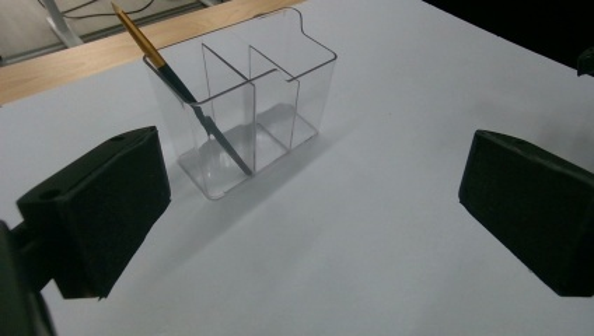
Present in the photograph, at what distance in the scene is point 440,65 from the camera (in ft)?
1.331

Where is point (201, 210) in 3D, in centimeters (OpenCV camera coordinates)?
(-7.5, 3.3, 23.9)

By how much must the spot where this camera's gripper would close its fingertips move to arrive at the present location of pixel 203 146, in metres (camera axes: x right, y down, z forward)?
(-0.064, -0.009, 0.086)

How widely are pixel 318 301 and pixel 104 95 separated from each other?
286 millimetres

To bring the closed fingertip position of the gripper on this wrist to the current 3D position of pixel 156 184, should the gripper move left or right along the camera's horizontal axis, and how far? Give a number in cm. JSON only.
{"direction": "left", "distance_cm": 4.3}

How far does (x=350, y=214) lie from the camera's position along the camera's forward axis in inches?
9.82

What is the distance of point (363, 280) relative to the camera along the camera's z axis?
0.217m

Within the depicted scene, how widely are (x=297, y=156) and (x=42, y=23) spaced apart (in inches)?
73.20

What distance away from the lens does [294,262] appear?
220 mm

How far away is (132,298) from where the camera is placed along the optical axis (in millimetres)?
194

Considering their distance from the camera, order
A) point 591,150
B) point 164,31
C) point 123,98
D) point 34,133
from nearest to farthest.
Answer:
1. point 34,133
2. point 123,98
3. point 591,150
4. point 164,31

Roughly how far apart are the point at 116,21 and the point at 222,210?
1.760m

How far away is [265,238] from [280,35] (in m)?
0.168

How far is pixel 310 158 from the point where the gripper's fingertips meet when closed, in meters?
0.175

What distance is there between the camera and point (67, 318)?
18.3 cm

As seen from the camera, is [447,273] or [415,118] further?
[415,118]

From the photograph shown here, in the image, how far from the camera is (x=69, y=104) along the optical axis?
295mm

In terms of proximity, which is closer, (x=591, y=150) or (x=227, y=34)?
(x=227, y=34)

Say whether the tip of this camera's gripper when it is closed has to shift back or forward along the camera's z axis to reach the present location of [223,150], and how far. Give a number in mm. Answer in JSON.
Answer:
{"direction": "forward", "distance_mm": 100}

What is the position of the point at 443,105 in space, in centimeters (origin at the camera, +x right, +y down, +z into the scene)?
(17.0, -7.3, 35.2)

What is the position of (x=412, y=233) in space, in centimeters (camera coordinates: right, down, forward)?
(9.3, 5.2, 24.4)

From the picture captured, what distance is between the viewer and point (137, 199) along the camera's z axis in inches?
2.95

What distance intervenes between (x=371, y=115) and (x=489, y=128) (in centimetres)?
13.3

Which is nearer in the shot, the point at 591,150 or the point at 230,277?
the point at 230,277

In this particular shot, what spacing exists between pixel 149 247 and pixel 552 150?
0.401 metres

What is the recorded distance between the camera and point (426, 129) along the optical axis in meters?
0.323

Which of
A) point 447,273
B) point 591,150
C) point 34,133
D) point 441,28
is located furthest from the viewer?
point 441,28
